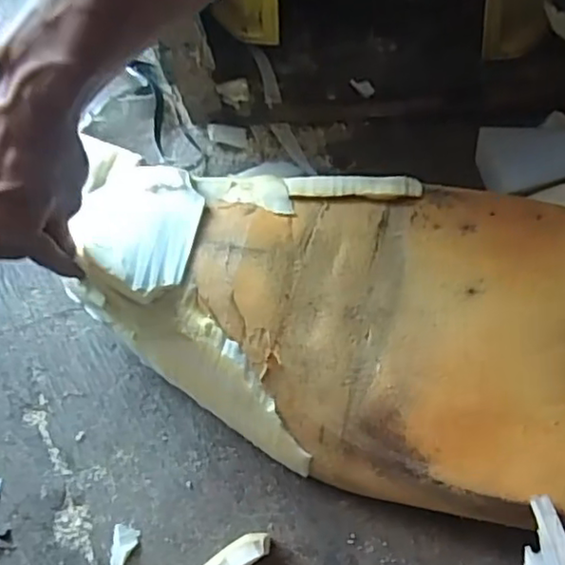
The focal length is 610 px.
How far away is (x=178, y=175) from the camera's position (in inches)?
21.61

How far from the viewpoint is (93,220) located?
52.5 centimetres

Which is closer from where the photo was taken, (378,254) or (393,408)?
(393,408)

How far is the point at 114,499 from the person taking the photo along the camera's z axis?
1.829ft

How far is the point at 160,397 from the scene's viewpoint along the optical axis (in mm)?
597

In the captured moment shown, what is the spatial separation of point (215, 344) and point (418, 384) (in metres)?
0.170

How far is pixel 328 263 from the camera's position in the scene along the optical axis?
1.763ft

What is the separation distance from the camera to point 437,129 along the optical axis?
2.257ft

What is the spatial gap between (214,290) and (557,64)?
0.465 meters

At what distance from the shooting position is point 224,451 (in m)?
0.569

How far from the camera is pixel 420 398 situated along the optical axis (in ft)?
1.580

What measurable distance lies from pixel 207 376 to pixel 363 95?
37.7cm

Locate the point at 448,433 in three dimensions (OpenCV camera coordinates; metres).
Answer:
(0.135, 0.122, 0.467)

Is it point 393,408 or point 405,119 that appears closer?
point 393,408

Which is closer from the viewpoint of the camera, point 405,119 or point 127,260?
point 127,260

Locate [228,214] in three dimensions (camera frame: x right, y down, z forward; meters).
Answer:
(-0.042, -0.051, 0.552)

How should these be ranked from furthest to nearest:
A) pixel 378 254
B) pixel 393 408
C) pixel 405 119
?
pixel 405 119
pixel 378 254
pixel 393 408

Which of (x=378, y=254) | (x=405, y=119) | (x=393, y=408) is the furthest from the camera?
(x=405, y=119)

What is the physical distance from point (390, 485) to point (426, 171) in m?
0.350

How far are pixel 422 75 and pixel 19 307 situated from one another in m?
0.489

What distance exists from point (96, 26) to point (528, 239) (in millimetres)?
355

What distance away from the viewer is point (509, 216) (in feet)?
1.781

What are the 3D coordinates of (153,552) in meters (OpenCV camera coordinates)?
(-0.118, 0.247, 0.534)
